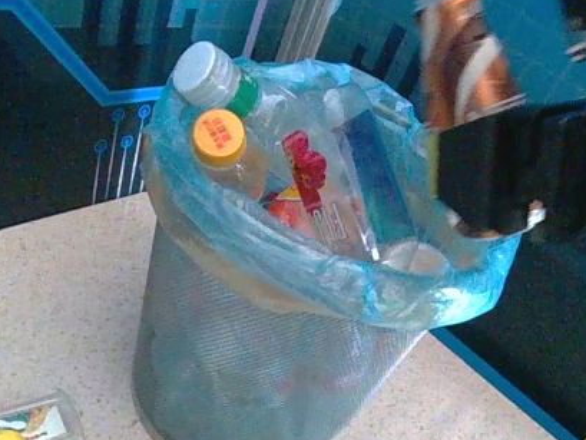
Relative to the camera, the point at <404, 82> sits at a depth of 725 millimetres.
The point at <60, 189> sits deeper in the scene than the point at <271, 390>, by 253 millimetres.
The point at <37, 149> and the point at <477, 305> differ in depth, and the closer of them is the point at <477, 305>.
